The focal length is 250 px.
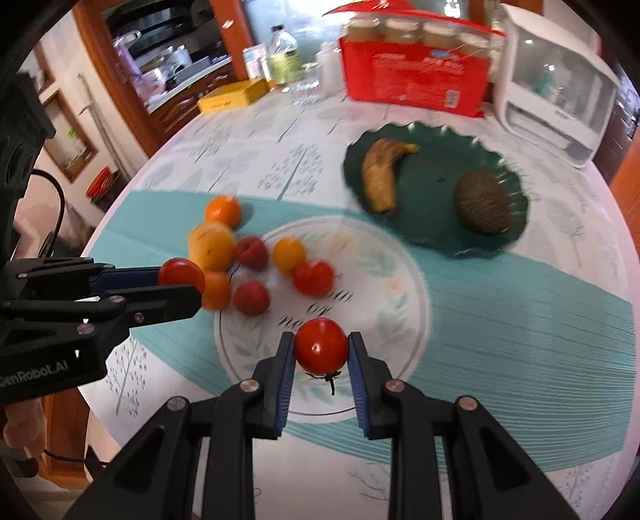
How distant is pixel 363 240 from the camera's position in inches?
9.54

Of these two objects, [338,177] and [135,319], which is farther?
[338,177]

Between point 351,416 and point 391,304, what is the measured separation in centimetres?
10.1

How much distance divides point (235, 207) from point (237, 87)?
0.487 m

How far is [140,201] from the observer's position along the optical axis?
363 mm

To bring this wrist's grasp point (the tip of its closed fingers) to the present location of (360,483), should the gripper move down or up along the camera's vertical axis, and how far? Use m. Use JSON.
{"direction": "down", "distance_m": 0.128}

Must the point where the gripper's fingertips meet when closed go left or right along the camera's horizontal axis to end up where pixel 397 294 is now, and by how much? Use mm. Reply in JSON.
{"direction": "right", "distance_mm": 67}

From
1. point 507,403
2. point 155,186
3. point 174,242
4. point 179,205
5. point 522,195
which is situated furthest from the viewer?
point 155,186

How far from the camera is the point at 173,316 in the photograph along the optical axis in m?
0.102

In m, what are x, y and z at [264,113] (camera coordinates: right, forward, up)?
(-0.123, 0.438, 0.353)

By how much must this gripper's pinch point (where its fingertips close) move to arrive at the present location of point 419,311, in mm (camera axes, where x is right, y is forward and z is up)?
(85, 71, 5)

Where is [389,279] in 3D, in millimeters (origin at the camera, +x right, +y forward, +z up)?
(63, 219, -3)

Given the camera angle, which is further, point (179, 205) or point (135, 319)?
point (179, 205)

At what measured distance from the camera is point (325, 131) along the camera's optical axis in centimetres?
35.7

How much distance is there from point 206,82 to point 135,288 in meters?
1.808

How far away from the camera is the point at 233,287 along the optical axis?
0.238 meters

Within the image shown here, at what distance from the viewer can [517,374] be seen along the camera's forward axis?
0.504 ft

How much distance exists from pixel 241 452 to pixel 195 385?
18.4 cm

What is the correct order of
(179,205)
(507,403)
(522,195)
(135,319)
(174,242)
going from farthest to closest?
(179,205) > (174,242) > (522,195) > (507,403) > (135,319)

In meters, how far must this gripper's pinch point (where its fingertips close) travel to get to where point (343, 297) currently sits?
0.091

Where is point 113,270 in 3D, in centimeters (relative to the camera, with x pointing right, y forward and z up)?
(-11.7, 10.1, 0.3)

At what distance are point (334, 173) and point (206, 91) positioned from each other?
1.617 m

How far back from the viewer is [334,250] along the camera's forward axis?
241mm

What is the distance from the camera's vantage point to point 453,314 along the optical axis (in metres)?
0.193

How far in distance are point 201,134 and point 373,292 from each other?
0.529 meters

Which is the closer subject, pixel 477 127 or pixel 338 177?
pixel 338 177

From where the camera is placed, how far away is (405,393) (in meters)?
0.072
